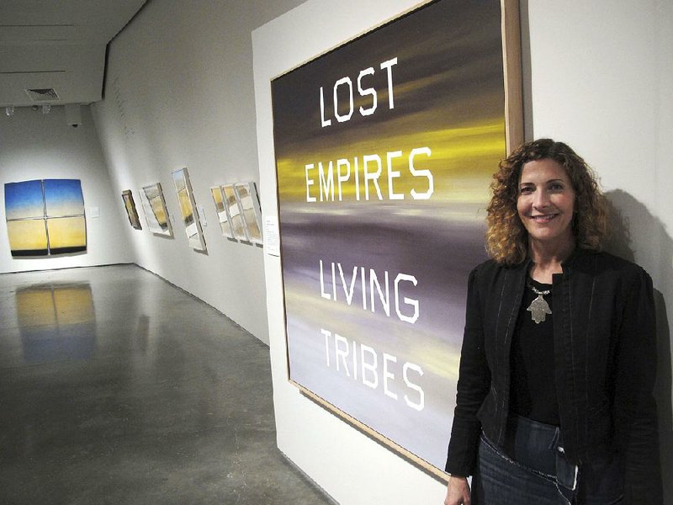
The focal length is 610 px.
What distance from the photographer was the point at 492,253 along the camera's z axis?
197cm

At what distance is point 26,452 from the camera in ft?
16.4

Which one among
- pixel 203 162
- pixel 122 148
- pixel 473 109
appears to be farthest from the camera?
pixel 122 148

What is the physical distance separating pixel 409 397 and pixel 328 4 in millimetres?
2078

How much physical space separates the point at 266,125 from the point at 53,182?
57.1 feet

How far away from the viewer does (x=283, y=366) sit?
14.0 feet

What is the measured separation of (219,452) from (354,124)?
2.97 meters

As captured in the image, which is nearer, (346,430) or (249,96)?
(346,430)

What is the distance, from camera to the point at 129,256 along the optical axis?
794 inches

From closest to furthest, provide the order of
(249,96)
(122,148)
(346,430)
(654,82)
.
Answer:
(654,82) < (346,430) < (249,96) < (122,148)

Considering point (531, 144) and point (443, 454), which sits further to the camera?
point (443, 454)

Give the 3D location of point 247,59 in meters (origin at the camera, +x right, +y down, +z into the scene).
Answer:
(-1.00, -2.16, 6.82)

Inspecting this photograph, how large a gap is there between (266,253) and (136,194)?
40.6 ft

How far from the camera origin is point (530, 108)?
214 cm

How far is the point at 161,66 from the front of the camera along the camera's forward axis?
10.5 m

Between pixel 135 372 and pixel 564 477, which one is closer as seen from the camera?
pixel 564 477

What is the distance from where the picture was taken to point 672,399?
70.7 inches

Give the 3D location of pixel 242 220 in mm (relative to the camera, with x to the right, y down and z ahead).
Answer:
(-1211, -418, 7859)

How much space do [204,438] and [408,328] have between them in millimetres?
2942

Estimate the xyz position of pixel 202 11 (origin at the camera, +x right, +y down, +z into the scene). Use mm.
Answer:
(-1772, -3184, 8039)

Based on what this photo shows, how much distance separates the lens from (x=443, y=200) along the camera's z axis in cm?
247

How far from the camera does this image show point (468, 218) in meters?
2.36

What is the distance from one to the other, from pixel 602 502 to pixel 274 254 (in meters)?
2.78
